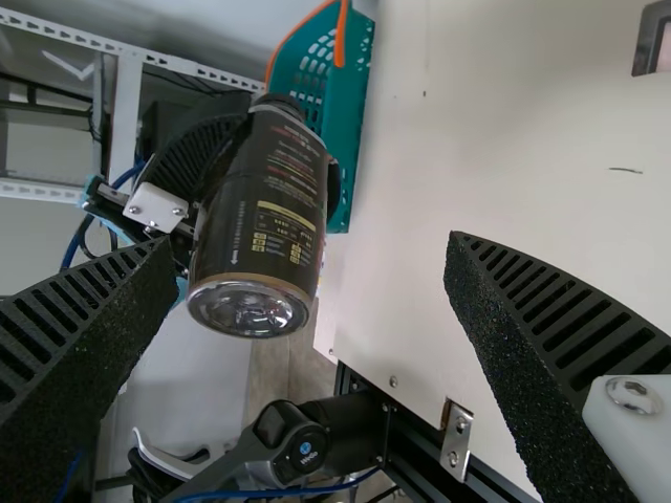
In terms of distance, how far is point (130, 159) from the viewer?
1.06 metres

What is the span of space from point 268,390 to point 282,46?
2330 mm

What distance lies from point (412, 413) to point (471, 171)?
29.4 cm

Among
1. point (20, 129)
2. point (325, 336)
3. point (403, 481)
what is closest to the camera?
point (403, 481)

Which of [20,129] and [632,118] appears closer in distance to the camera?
[632,118]

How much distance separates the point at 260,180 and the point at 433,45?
388mm

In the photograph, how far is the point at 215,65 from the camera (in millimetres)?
1374

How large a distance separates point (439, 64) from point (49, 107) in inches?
46.44

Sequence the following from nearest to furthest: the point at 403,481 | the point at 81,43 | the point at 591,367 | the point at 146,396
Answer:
the point at 591,367, the point at 403,481, the point at 81,43, the point at 146,396

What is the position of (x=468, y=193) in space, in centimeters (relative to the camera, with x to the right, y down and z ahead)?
(14.0, -6.2, 43.8)

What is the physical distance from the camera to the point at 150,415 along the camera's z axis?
102.65 inches

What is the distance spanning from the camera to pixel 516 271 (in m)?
0.09

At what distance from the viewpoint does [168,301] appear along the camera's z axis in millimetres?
116

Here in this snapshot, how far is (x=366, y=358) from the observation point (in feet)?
1.90

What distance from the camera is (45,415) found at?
2.66 inches

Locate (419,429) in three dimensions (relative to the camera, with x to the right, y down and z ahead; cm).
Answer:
(10.0, 21.3, 49.0)

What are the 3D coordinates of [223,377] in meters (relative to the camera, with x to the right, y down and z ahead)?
(-0.769, 0.866, 2.808)

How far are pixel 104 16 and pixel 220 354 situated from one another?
2.15m

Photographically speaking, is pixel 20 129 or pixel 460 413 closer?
pixel 460 413

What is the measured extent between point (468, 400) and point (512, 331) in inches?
14.91

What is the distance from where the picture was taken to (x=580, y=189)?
336 millimetres

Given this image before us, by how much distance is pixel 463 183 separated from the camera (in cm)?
44.3

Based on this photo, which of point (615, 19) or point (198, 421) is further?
point (198, 421)
